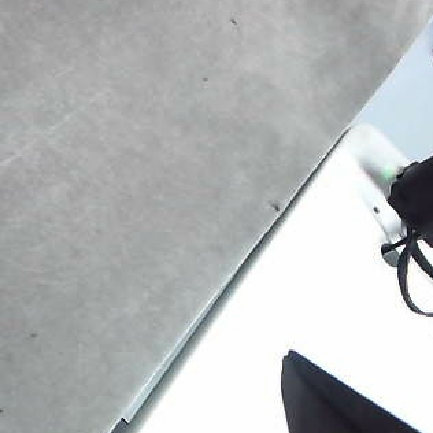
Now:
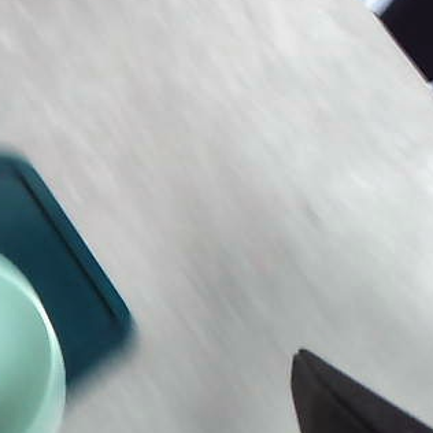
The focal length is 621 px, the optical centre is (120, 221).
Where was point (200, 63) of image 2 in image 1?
out of view
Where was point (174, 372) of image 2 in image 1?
out of view
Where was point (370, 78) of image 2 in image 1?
out of view
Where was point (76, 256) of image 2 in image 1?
out of view
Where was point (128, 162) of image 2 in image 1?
out of view
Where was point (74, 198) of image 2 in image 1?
out of view
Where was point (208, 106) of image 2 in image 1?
out of view
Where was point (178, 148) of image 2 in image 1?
out of view
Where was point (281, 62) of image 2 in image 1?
out of view
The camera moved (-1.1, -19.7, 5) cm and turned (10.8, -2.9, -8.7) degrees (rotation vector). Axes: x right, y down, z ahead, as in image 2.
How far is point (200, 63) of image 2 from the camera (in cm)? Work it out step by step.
In image 1: out of view, so can't triangulate
Estimated depth ~ 59.3 cm
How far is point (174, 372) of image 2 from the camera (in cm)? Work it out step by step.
In image 1: out of view, so can't triangulate
Estimated depth ~ 42.4 cm
